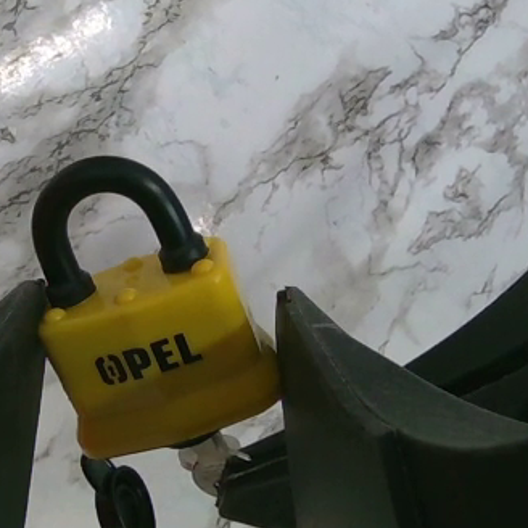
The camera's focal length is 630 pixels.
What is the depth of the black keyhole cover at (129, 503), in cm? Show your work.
Real size: about 1.5 cm
Edges: (98, 514), (150, 497)
Apparent size = sqrt((150 - 98)^2 + (514 - 497)^2) = 55 px
Distance = focal length * real size / apparent size = 630 * 1.5 / 55 = 17.2 cm
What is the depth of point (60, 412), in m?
0.260
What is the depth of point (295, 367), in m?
0.120
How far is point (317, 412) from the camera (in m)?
0.099
